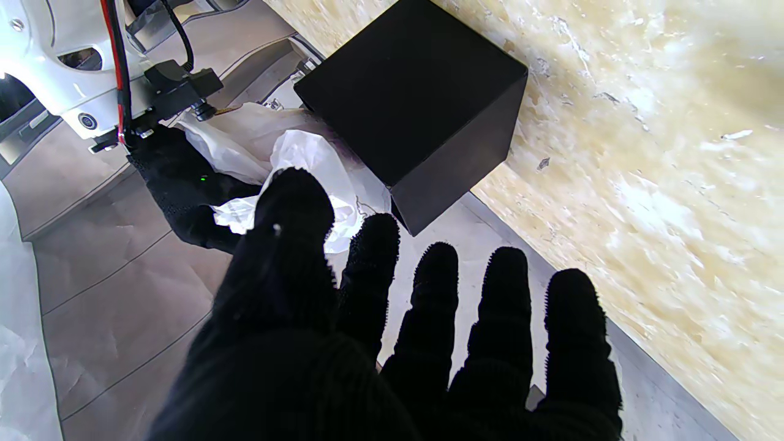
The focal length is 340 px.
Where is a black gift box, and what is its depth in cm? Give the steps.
Pixel: (414, 90)
Opposite edges: (359, 156), (495, 46)
Apparent size = √((495 − 359)² + (156 − 46)²) = 175 px
Physical size ≈ 14.4 cm
Distance = focal length × physical size / apparent size = 340 × 14.4 / 175 = 28.0 cm
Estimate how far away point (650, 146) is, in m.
0.223
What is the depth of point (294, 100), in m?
0.784
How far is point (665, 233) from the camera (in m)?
0.268
